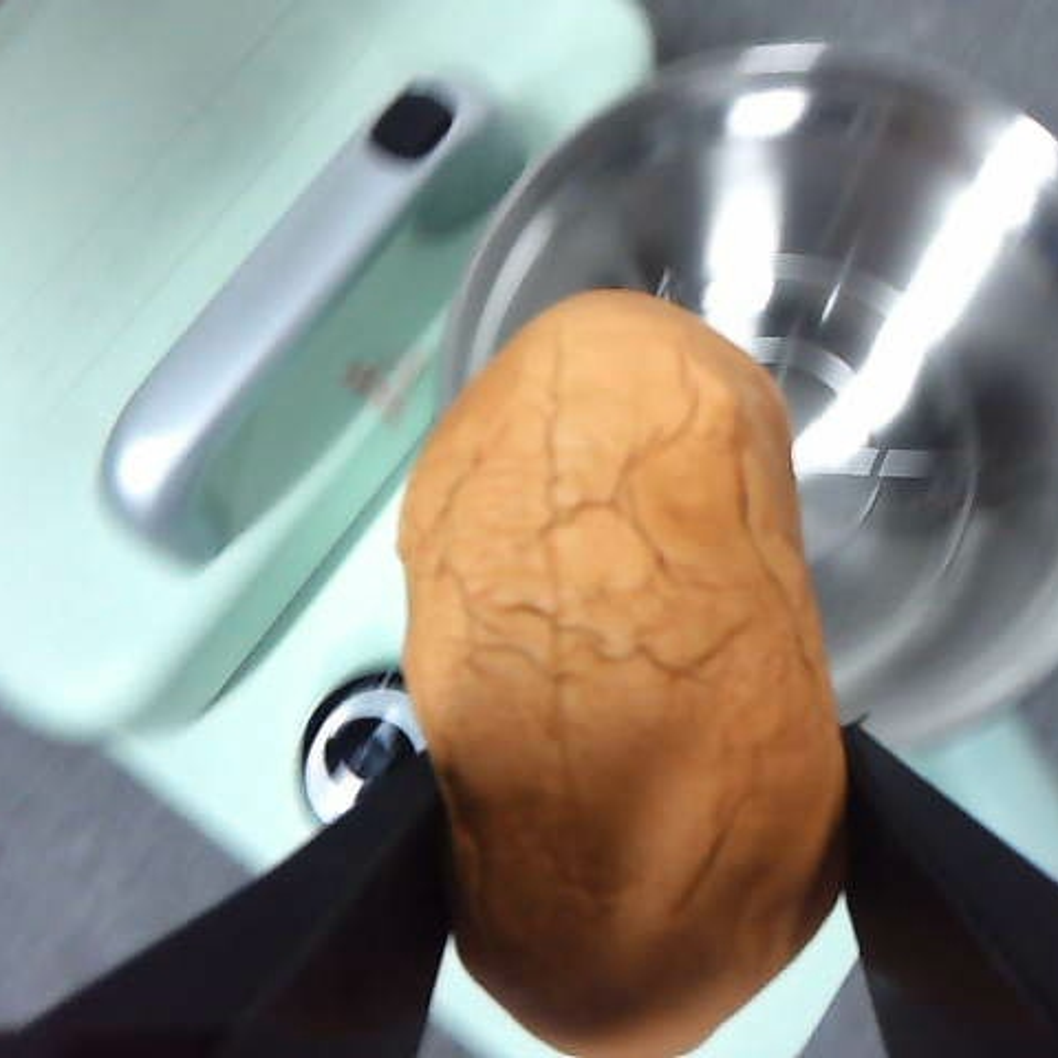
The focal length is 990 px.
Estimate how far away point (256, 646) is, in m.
0.286
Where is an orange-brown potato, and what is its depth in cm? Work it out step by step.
Position in the image: (616, 666)
Edges: (417, 707), (820, 642)
Span in pixels = sqrt((820 - 417)^2 + (707 - 642)^2) = 408 px
Actual span: about 4.4 cm
Depth = focal length * actual span / span in pixels = 990 * 4.4 / 408 = 10.7 cm
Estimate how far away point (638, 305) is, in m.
0.119
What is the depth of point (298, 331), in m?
0.235
